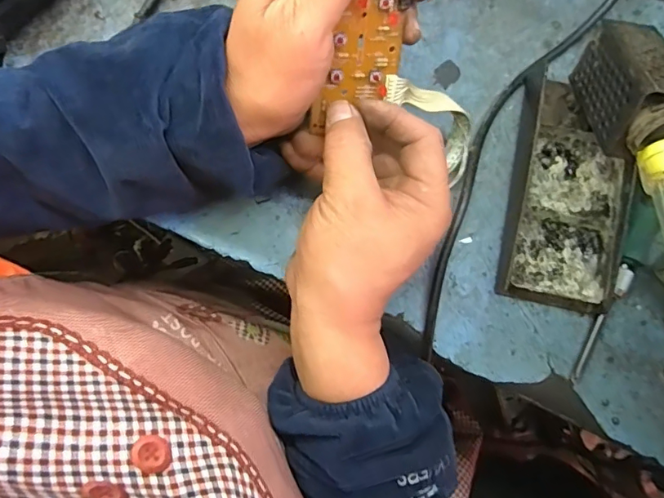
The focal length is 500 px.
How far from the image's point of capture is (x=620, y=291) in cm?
33.5

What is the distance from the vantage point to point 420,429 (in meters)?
0.279

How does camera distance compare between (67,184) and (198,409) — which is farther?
(67,184)

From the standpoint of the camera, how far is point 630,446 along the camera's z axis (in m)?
0.340

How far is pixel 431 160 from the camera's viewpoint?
0.276 metres

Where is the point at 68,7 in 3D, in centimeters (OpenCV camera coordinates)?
(-20.8, -19.0, 37.5)

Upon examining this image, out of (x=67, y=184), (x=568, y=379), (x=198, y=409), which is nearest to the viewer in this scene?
(x=198, y=409)

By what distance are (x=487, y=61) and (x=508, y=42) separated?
0.87 inches

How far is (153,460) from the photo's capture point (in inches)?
8.58

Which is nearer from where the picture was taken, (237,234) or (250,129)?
(250,129)

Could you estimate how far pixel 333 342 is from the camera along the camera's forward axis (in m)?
0.278

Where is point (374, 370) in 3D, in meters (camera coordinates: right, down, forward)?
(0.023, 0.067, 0.288)

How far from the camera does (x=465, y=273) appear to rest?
13.85 inches

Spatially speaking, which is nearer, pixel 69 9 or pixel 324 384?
pixel 324 384

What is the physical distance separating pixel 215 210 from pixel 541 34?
27.9 cm

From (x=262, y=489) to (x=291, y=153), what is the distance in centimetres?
18.5

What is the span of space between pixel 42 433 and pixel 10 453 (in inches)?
0.52

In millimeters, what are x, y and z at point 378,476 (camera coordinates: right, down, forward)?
(24, 117, 273)

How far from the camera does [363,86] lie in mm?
289

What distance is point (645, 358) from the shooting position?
347 mm

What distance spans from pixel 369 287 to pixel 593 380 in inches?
7.10

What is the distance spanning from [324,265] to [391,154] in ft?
0.285

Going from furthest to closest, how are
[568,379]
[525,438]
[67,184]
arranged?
[525,438], [568,379], [67,184]
